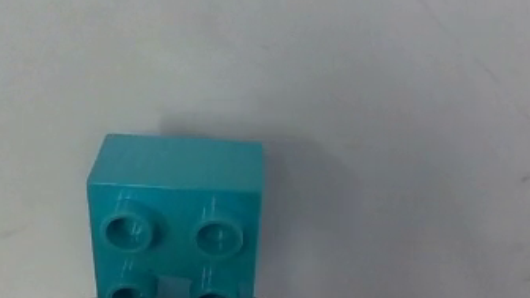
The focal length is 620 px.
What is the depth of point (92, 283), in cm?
16.7
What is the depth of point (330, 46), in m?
0.125
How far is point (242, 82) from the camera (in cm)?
13.1
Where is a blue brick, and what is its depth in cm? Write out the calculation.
Location: (174, 201)
Edges: (94, 273), (253, 285)
Size in pixels = sqrt((253 - 94)^2 + (285 - 273)^2) = 159 px
Real size ≈ 3.2 cm
Distance = focal length * real size / size in pixels = 620 * 3.2 / 159 = 12.5 cm
